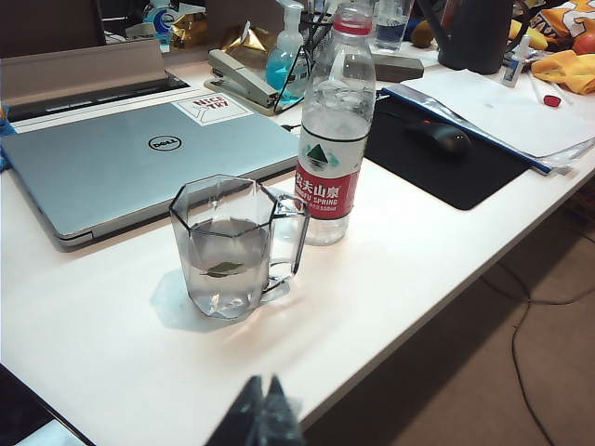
the grey Dell laptop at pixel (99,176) distance from viewpoint: 46.8 centimetres
fingertips → the bottle at pixel (337,111): 30.0 centimetres
TCP lateral offset to the grey Dell laptop: left: 22.1 centimetres
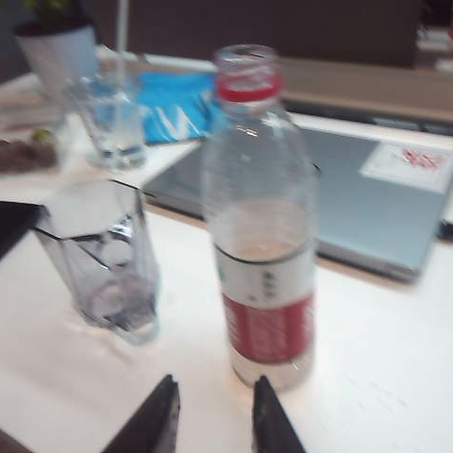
the grey Dell laptop distance from viewpoint: 46.2 centimetres
fingertips → the bottle at pixel (259,184): 13.1 centimetres
TCP lateral offset to the grey Dell laptop: right: 13.9 centimetres
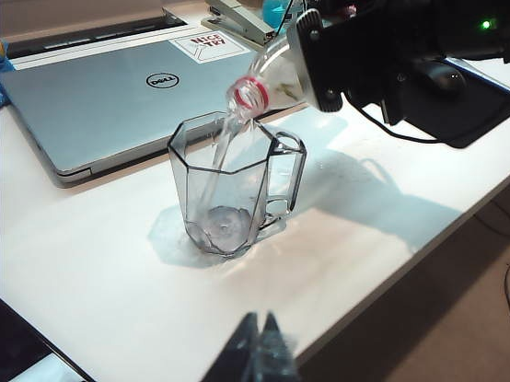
the grey Dell laptop distance from viewpoint: 46.7 centimetres
TCP lateral offset to the grey Dell laptop: left: 21.8 centimetres
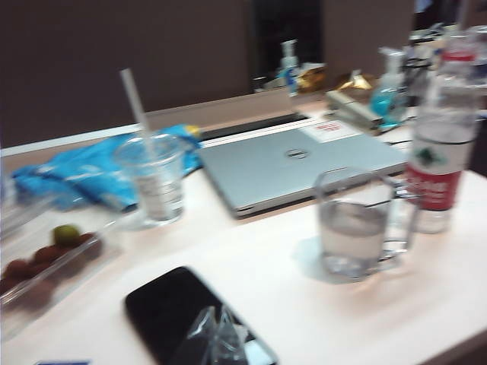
the bottle at pixel (447,125) distance from viewpoint: 37.4 centimetres
TCP lateral offset to the bottle at pixel (447,125): right: 21.8 centimetres
